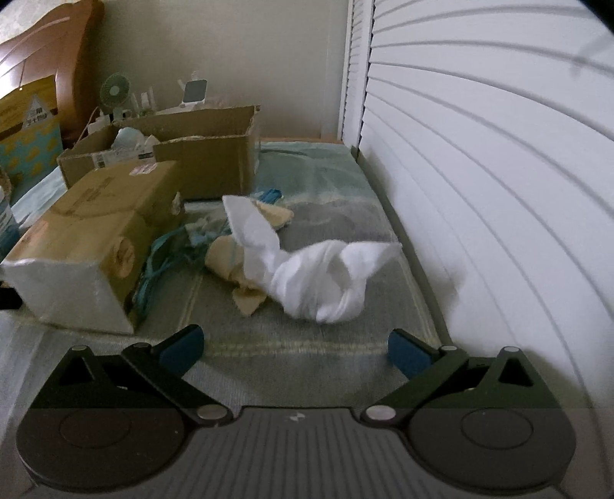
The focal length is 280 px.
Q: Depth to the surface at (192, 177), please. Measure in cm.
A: approx. 25.0 centimeters
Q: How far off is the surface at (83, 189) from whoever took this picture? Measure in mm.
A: approx. 169 millimeters
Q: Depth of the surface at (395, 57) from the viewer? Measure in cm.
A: approx. 24.1 centimeters
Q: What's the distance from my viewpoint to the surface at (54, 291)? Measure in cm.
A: approx. 12.3 centimeters
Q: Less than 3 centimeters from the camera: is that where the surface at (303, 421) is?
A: no
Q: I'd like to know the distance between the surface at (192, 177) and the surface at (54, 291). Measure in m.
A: approx. 0.166 meters
